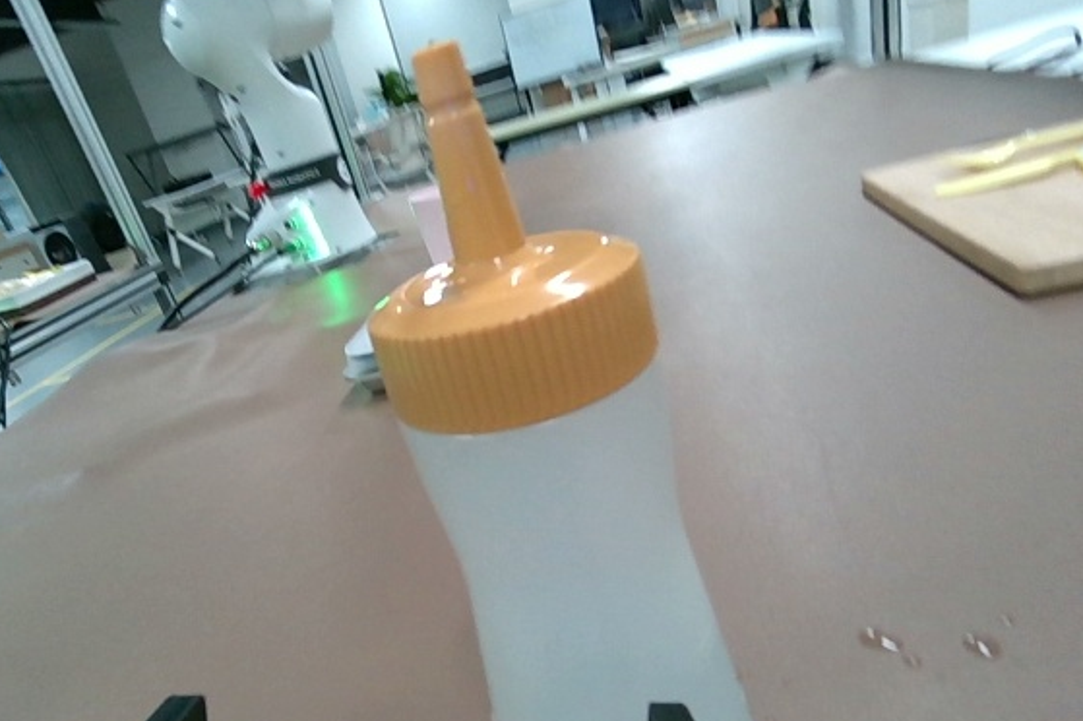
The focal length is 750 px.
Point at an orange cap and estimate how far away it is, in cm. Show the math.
Position in the image: (520, 334)
Endpoints: (465, 71), (529, 423)
Size in the image = √((529 − 465)² + (423 − 71)²) = 358 px
True size ≈ 6.0 cm
Distance from the camera = focal length × true size ÷ size in the image = 750 × 6.0 ÷ 358 = 12.6 cm
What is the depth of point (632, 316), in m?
0.121
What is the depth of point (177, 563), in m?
0.422
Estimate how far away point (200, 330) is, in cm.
97.1
